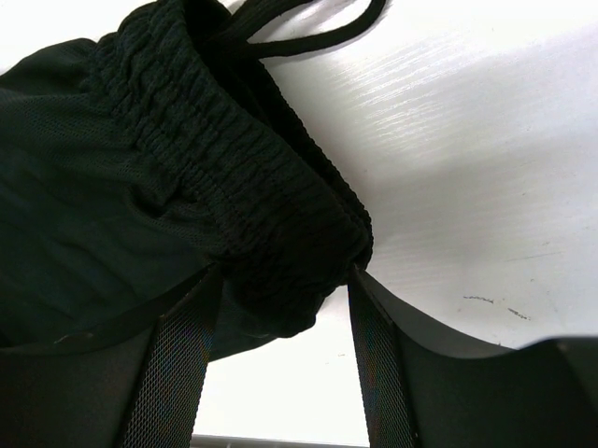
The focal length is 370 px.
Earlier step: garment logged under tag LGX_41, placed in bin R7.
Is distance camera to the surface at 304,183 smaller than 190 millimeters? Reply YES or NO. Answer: YES.
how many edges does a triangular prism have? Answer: A triangular prism has nine edges.
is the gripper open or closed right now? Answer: Open, at least partly
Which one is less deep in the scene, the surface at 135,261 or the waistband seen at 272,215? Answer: The waistband seen at 272,215.
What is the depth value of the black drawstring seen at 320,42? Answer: 156 millimeters.
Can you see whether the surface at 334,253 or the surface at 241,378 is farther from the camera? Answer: The surface at 241,378.
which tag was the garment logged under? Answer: LGX_41
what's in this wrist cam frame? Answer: A dark garment with a gathered elastic waistband and a black cord lies on a white surface, with two ridged black gripper fingers at the bottom edge.
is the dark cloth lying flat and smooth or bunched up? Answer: It's bunched up and wrinkled, mostly along the elastic edge.
